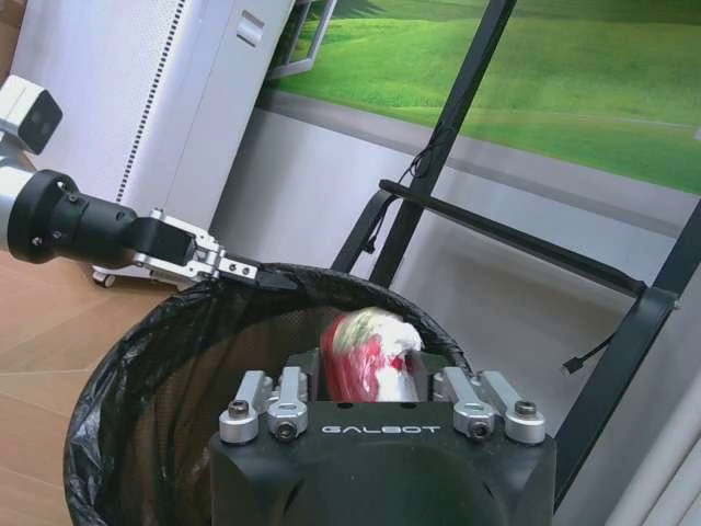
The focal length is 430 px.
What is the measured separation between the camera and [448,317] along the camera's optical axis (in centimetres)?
105.9

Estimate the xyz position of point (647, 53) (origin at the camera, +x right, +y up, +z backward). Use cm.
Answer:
(60.3, 42.6, -85.0)

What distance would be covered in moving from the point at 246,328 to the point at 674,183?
0.850 meters

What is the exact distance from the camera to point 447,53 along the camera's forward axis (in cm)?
116.1

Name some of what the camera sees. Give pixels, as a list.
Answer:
- red-white scrap [367, 353]

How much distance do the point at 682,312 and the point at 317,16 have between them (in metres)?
1.438

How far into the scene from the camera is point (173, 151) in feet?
3.919

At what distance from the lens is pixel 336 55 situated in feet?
4.751

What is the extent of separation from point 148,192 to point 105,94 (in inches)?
15.65

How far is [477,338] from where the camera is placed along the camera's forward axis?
1.007m

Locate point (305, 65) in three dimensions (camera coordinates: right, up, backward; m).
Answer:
(-0.146, 0.731, -1.551)

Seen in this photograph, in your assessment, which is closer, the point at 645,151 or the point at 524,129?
the point at 645,151

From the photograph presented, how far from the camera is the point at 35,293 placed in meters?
1.078

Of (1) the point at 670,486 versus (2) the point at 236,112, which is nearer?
(1) the point at 670,486

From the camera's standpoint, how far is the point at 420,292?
112.4cm

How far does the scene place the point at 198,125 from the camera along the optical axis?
3.979 feet

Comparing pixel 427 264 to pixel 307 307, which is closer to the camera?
pixel 307 307

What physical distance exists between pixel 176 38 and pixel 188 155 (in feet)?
0.976
